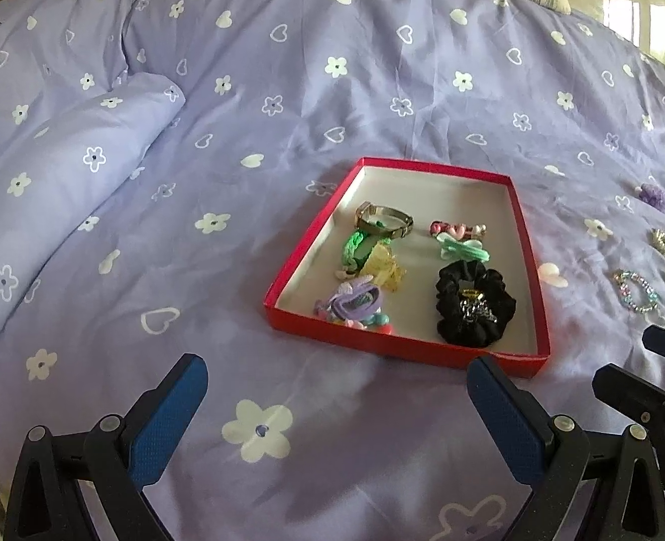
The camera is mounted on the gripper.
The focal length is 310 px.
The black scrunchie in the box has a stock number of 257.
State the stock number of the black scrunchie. The black scrunchie's stock number is 257.
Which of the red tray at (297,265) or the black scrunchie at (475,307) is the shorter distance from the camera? the black scrunchie
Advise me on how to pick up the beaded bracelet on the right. Grip it gently by one side of the loop and lift slowly, so the string of beads isn't strained.
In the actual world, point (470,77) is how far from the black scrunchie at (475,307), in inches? 19.4 inches
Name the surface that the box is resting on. A purple sheet with flowers and hearts.
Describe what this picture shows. A shallow red-edged box holding a black scrunchie, hair ties and other small accessories sits on a purple patterned sheet, with dark gripper fingers in the foreground and a beaded bracelet off to the right.
